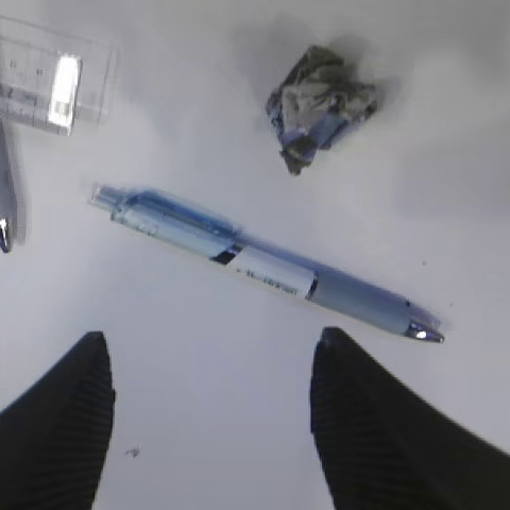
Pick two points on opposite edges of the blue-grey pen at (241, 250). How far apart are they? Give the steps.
True span ≈ 14.9 cm
Endpoints: (93, 189), (438, 332)
Span in the image = √((438 − 93)² + (332 − 189)²) = 373 px
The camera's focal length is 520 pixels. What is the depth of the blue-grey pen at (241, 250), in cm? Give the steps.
Depth = focal length × true span ÷ span in the image = 520 × 14.9 ÷ 373 = 20.8 cm
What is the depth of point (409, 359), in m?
0.217
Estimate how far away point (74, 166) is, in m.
0.211
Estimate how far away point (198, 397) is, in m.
0.241
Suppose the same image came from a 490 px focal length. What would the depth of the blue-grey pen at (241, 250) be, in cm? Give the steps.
Depth = focal length × true span ÷ span in the image = 490 × 14.9 ÷ 373 = 19.6 cm
